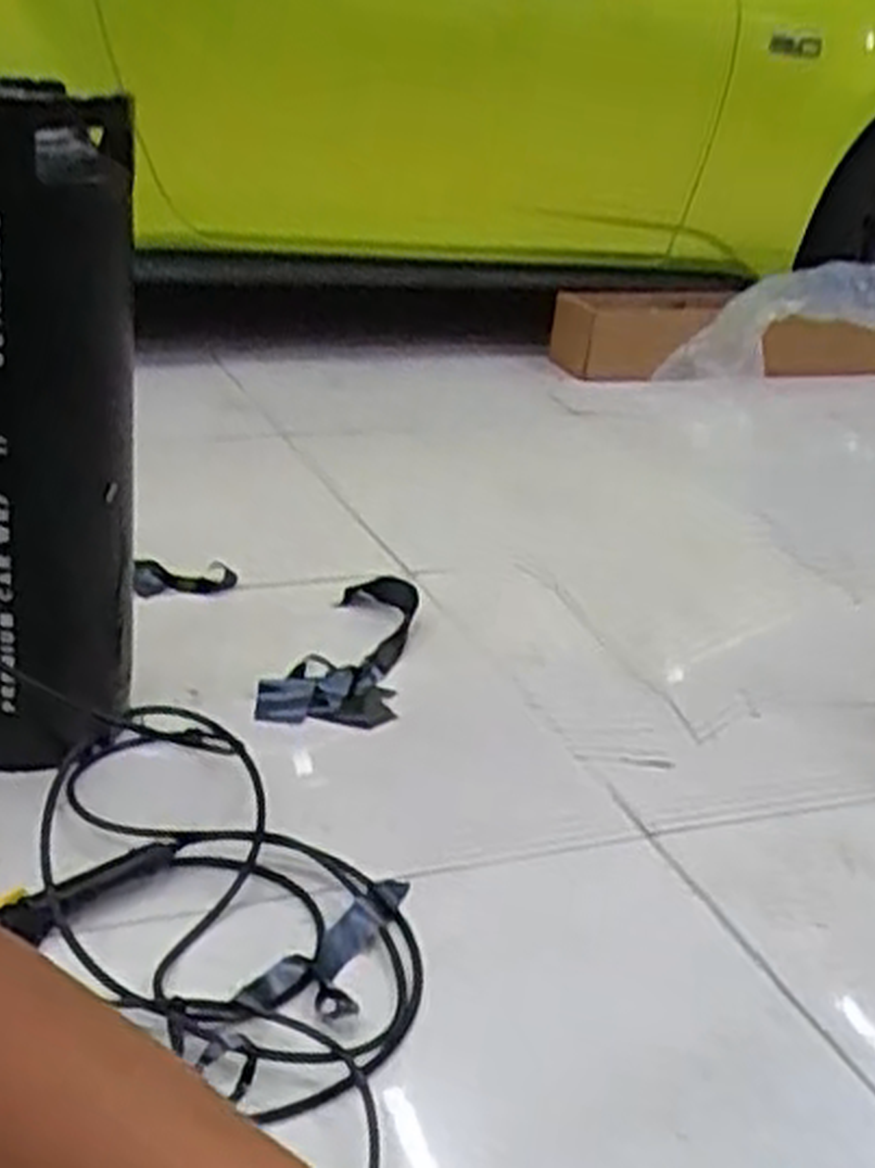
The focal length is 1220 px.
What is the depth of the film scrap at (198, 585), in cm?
163.0
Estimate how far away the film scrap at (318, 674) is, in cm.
148.5
